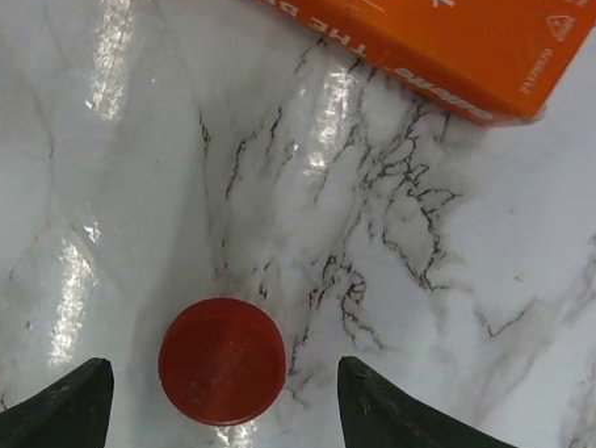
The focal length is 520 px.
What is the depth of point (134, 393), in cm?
17.3
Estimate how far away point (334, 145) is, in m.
0.150
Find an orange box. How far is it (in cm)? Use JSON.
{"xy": [486, 49], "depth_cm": 12.0}
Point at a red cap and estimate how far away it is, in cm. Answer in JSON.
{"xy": [221, 358], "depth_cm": 15.7}
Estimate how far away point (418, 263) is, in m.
0.159
